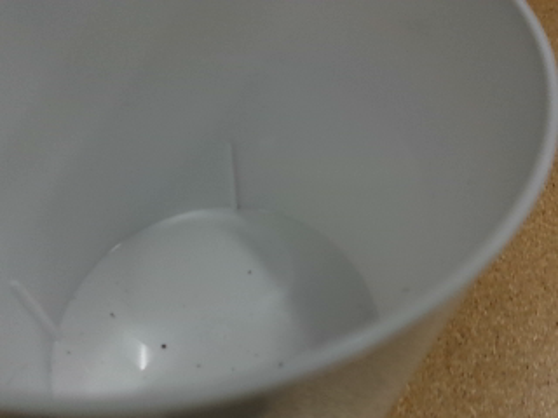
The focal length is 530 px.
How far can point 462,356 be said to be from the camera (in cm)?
22.2

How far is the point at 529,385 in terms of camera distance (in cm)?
21.5

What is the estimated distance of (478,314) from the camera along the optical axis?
0.772 feet

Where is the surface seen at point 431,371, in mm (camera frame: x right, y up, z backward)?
(58, -66, -216)

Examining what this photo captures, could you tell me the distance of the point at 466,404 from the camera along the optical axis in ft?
0.684

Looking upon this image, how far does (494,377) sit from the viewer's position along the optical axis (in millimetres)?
217

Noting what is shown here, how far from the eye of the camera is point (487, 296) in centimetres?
24.1

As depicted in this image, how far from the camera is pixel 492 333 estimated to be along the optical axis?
0.753 ft

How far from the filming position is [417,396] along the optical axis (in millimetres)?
210

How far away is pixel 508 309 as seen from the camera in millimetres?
238
